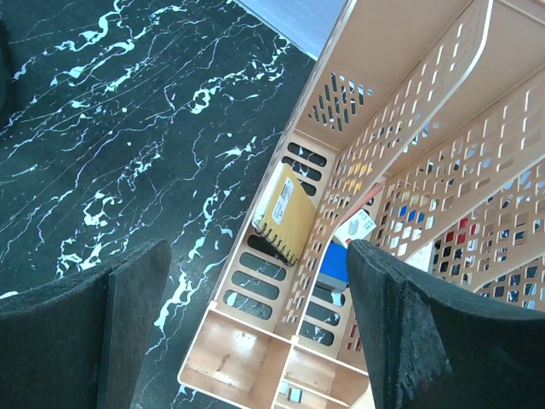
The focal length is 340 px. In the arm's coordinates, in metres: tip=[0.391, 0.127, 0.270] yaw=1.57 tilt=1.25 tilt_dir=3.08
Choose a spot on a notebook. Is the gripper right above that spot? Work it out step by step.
Notebook: pixel (284, 213)
Spot straight below the gripper: (217, 299)
Gap right in the picture ~ 0.062 m
Gap up in the picture ~ 0.084 m
Picture right, in the arm's axes = (cos(yaw), sin(yaw)) = (cos(1.57), sin(1.57)) = (0.001, 1.000)
Picture up, in the arm's axes = (-sin(yaw), cos(yaw)) = (-1.000, 0.001)
Move = gap right * picture right + gap up * picture up = 0.062 * (0.001, 1.000) + 0.084 * (-1.000, 0.001) = (-0.084, 0.062) m
Target = tip + move = (0.391, 0.127) + (-0.084, 0.062) = (0.307, 0.189) m
Distance to move = sqrt((-0.084)**2 + 0.062**2) = 0.104 m
Lined up (within 0.02 m)? 0.104 >= 0.02, so no
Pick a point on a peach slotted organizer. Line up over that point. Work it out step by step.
Peach slotted organizer: pixel (424, 102)
Spot straight below the gripper: (217, 299)
Gap right in the picture ~ 0.129 m
Gap up in the picture ~ 0.120 m
Picture right, in the arm's axes = (cos(yaw), sin(yaw)) = (cos(1.57), sin(1.57)) = (0.001, 1.000)
Picture up, in the arm's axes = (-sin(yaw), cos(yaw)) = (-1.000, 0.001)
Move = gap right * picture right + gap up * picture up = 0.129 * (0.001, 1.000) + 0.120 * (-1.000, 0.001) = (-0.120, 0.129) m
Target = tip + move = (0.391, 0.127) + (-0.120, 0.129) = (0.271, 0.256) m
Distance to move = sqrt((-0.120)**2 + 0.129**2) = 0.176 m
Already lined up (within 0.02 m)? 0.176 >= 0.02, so no
